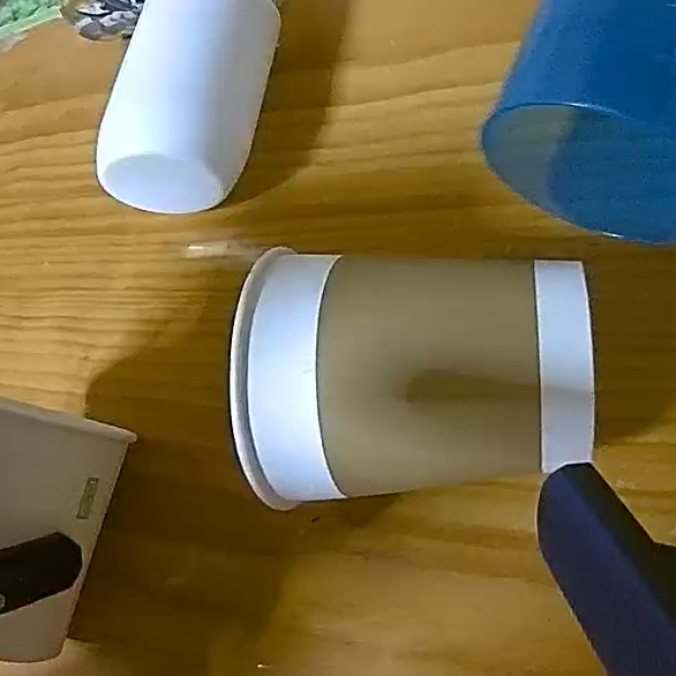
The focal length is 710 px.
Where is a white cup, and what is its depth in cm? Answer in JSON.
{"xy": [175, 134], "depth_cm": 25.8}
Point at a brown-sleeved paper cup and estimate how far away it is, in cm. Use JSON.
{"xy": [374, 373], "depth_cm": 15.9}
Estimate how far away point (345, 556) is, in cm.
20.3
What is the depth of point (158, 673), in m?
0.213
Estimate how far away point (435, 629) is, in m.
0.179
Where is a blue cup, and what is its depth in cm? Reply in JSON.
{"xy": [605, 128], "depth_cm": 16.3}
